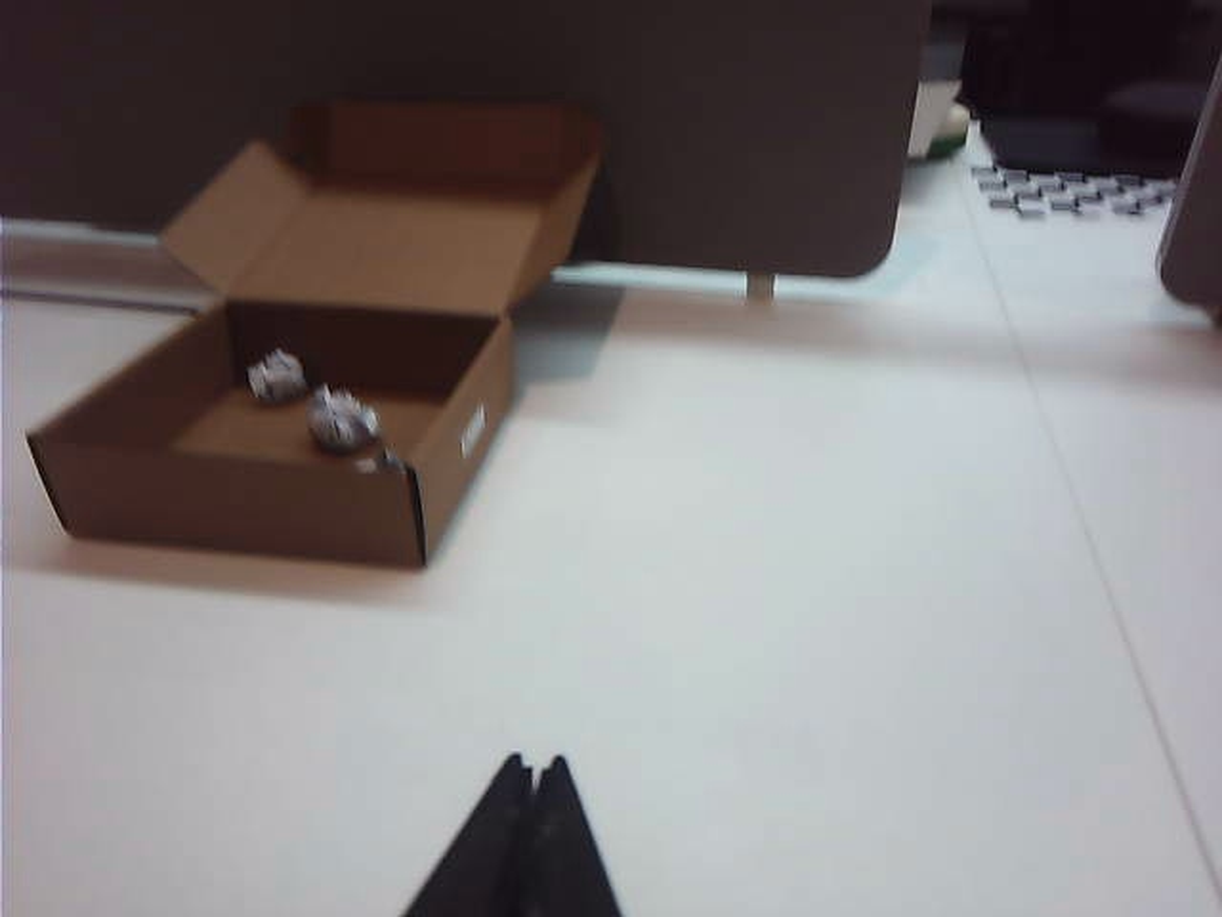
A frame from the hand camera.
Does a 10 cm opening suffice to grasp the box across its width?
no
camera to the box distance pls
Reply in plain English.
Close to 63.1 cm.
